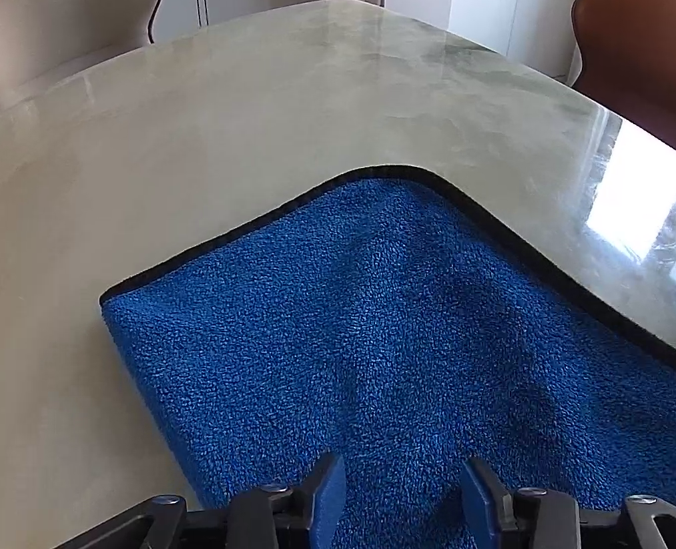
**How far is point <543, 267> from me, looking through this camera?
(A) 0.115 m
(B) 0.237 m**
B

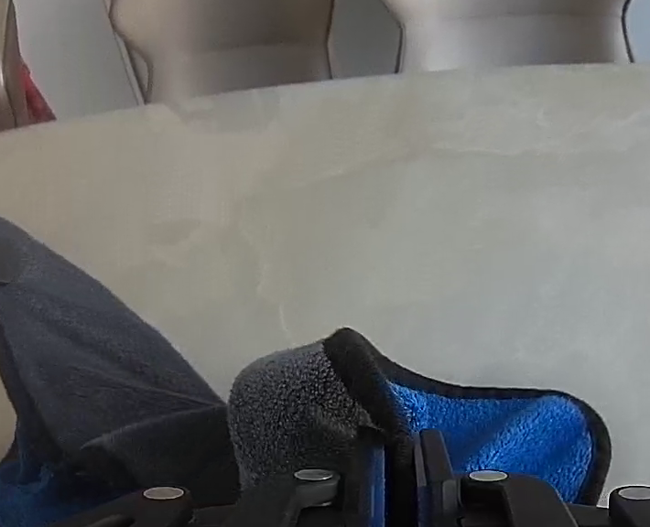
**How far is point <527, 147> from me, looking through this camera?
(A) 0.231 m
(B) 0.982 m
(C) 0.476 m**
C

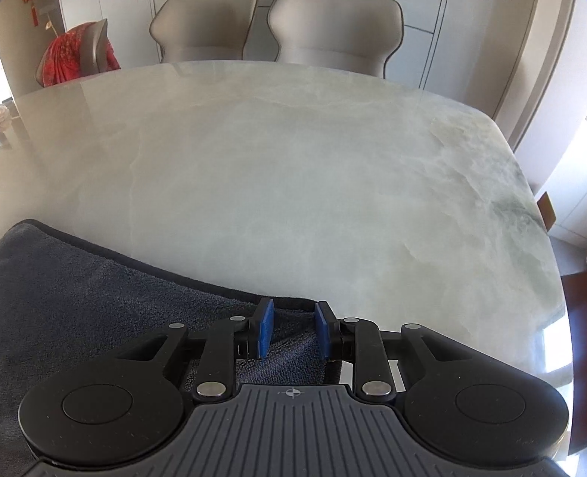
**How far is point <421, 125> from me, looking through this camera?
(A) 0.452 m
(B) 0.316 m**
B

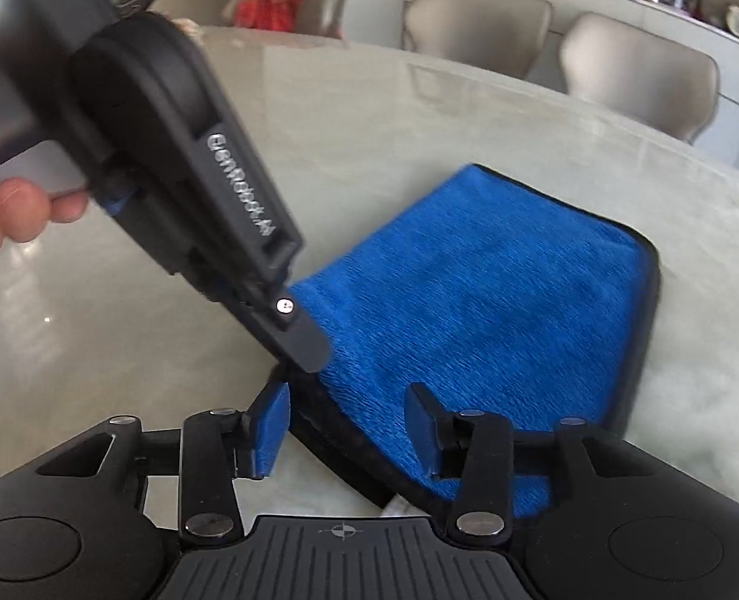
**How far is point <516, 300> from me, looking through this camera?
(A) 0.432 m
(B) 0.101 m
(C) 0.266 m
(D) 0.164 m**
C

